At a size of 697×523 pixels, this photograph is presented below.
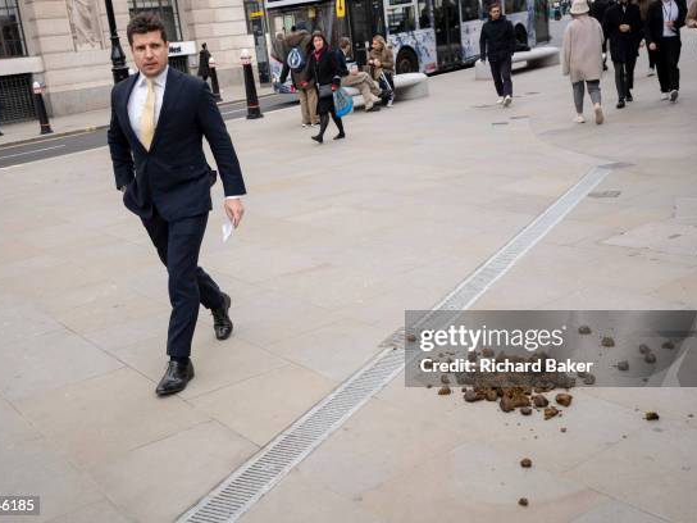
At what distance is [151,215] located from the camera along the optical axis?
4.47 m

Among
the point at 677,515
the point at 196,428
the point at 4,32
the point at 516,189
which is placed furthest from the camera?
the point at 4,32

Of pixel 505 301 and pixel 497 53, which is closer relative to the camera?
pixel 505 301

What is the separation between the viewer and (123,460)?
3671mm

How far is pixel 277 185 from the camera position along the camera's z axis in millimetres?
9955

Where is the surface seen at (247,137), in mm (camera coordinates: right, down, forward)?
(-1843, -2265, 15064)

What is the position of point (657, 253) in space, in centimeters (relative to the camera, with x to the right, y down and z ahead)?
(217, -6, 583)

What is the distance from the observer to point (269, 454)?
3.61 meters

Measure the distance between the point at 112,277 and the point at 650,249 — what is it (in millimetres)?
4161

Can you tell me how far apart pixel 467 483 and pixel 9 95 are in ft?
84.0

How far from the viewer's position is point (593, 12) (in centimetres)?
1740

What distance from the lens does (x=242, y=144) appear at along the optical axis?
1418 cm

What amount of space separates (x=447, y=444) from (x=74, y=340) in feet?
9.32

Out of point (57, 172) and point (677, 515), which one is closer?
point (677, 515)

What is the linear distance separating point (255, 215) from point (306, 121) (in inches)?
307

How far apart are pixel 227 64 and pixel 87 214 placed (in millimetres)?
22367

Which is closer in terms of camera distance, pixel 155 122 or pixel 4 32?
pixel 155 122

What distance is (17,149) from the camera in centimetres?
1848

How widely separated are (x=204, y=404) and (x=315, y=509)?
1231mm

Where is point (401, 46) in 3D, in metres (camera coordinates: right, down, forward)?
(1.40, -5.67, 21.81)

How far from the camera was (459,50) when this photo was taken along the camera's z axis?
960 inches

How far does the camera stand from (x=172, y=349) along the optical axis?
4.37m

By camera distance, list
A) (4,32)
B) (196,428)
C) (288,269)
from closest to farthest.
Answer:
(196,428)
(288,269)
(4,32)
